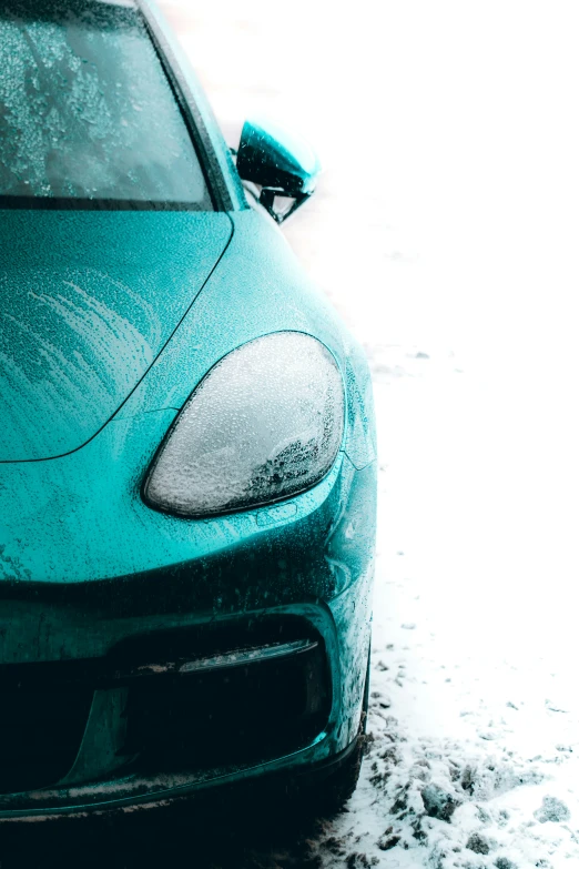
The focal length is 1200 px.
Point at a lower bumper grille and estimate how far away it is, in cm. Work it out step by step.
Position in the image: (231, 705)
Edge pixels: (127, 738), (326, 674)
Size in pixels = sqrt((326 - 127)**2 + (738 - 674)**2) = 209 px
Actual size ~ 39.0 cm
Distance = focal length * actual size / size in pixels = 1200 * 39.0 / 209 = 223.9 cm
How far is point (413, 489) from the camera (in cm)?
423.1
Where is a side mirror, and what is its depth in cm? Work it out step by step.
Position in the image: (277, 165)
Edge pixels: (247, 121), (302, 203)
Size in pixels = sqrt((302 - 247)**2 + (203 - 121)**2) = 99 px
Actual size ~ 27.9 cm
Distance = focal length * actual size / size in pixels = 1200 * 27.9 / 99 = 338.2 cm
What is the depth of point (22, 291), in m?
2.543
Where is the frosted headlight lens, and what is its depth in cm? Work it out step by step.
Position in the image: (253, 430)
Edge pixels: (158, 507), (333, 359)
Size in pixels = sqrt((333 - 158)**2 + (507 - 359)**2) = 229 px
Actual size ~ 46.1 cm
Distance = focal length * actual size / size in pixels = 1200 * 46.1 / 229 = 241.6 cm
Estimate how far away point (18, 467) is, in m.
2.189
